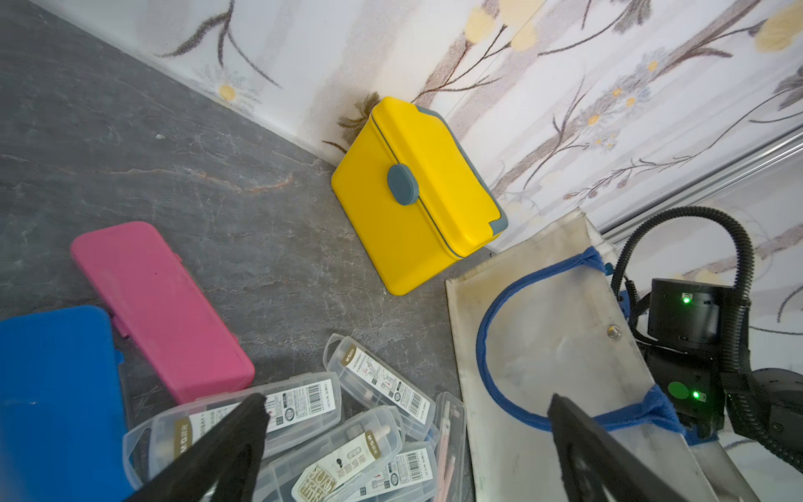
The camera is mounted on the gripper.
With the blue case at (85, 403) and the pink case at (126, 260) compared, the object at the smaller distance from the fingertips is the blue case.
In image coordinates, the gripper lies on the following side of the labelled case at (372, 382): right.
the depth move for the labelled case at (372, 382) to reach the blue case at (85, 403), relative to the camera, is closer
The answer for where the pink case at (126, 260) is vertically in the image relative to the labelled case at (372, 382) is up.
